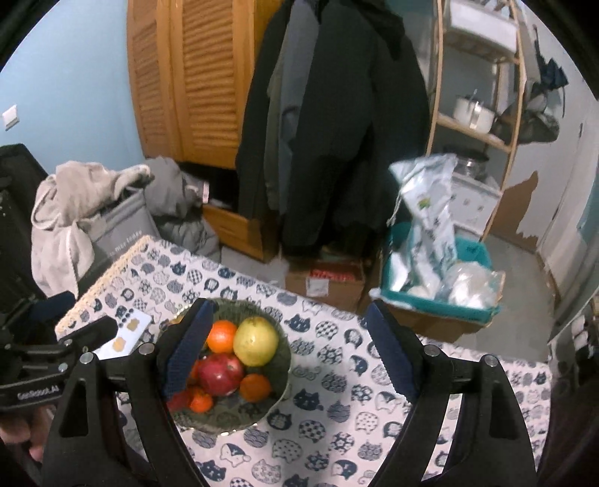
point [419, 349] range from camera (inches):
3
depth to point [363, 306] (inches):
28
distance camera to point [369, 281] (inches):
28
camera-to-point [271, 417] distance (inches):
11
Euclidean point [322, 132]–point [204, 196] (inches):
27
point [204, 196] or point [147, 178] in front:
point [147, 178]
